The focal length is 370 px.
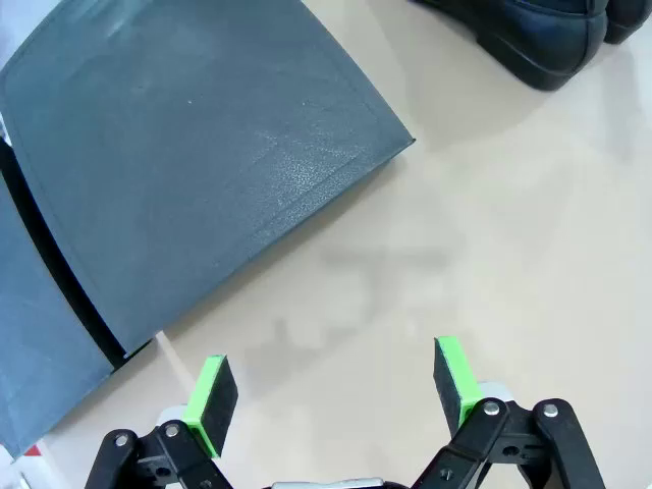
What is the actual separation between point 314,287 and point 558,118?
224 mm

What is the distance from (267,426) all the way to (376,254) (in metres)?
0.15

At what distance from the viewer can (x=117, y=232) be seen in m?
0.19

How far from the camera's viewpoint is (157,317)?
0.20 meters

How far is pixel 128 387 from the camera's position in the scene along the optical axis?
0.27 m

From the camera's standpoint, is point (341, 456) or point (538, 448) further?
point (341, 456)

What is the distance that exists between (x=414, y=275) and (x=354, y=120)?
0.356 feet

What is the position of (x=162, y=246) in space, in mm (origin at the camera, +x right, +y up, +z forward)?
(-94, 2, 194)

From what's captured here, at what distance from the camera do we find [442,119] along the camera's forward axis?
0.25m

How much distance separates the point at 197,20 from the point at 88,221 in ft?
0.45

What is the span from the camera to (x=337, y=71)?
0.605ft

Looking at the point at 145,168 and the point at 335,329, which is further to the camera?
the point at 335,329

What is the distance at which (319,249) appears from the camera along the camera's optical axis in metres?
0.25

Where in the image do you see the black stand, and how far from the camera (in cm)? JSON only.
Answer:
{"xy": [205, 153], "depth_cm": 19.0}

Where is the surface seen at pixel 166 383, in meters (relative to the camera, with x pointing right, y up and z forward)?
(-0.129, -0.106, 0.261)

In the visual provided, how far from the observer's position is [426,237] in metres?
0.24

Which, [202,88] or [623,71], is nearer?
[202,88]

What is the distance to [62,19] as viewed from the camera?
17.9cm
